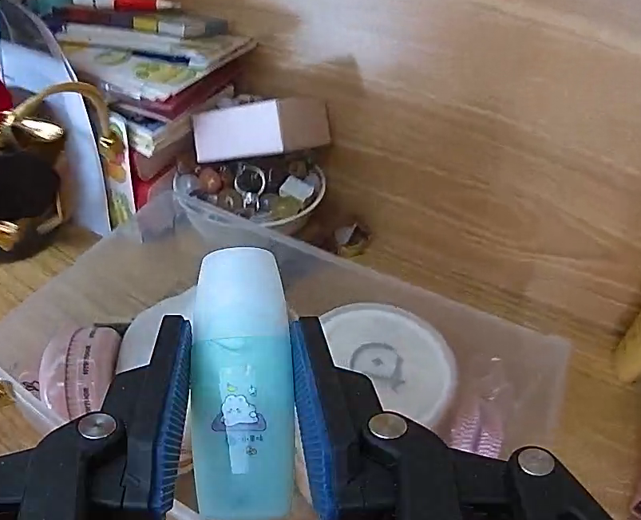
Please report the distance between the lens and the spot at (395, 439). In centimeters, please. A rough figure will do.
8 cm

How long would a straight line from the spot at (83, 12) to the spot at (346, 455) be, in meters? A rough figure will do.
0.40 m

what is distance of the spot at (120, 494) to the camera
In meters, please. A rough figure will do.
0.07 m

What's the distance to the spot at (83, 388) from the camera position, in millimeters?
207 mm

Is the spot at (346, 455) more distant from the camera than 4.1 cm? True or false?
true

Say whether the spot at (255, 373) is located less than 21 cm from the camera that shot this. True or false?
true

